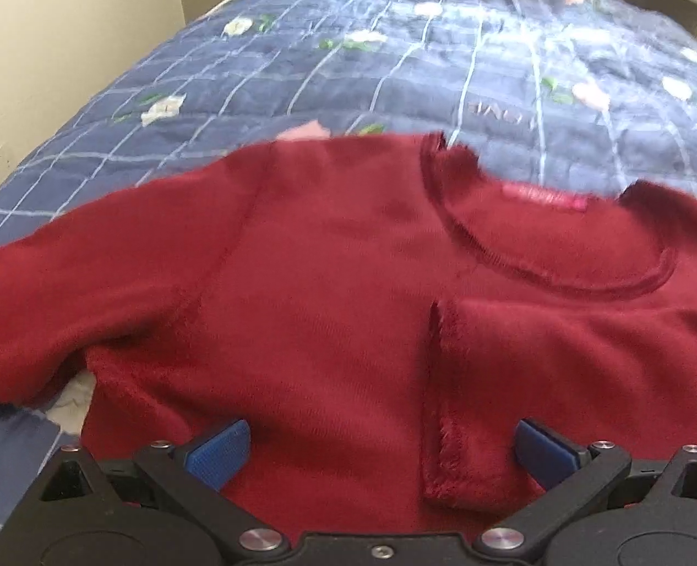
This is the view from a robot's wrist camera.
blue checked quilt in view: yes
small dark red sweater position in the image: [334, 295]
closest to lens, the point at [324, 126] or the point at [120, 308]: point at [120, 308]
